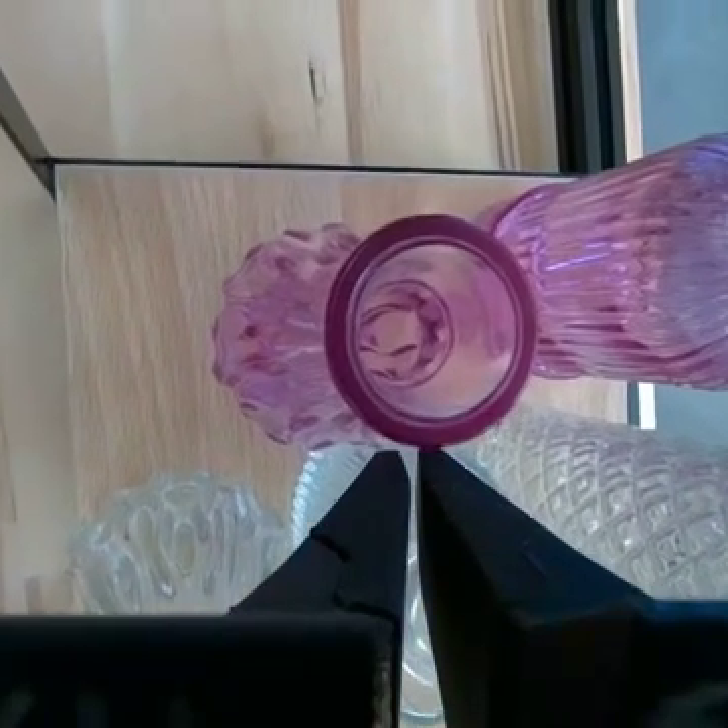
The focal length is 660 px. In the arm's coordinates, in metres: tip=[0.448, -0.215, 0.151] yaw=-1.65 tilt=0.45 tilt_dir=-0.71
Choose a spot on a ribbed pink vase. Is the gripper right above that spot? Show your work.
Ribbed pink vase: at (706, 255)
Spot straight below the gripper: (267, 412)
Offset right in the picture ≈ 0.073 m
Offset up in the picture ≈ 0.042 m
Picture right, in the arm's axes = (cos(yaw), sin(yaw)) = (cos(-1.65), sin(-1.65)) = (-0.079, -0.997)
Picture up, in the arm's axes = (-sin(yaw), cos(yaw)) = (0.997, -0.079)
Move = offset right × picture right + offset up × picture up = 0.073 × (-0.079, -0.997) + 0.042 × (0.997, -0.079) = (0.036, -0.076) m
New position = tip + move = (0.448, -0.215) + (0.036, -0.076) = (0.484, -0.291) m
Distance to move = √(0.036² + (-0.076)²) = 0.084 m
Lined up (within 0.02 m)? 0.084 ≥ 0.02, so no
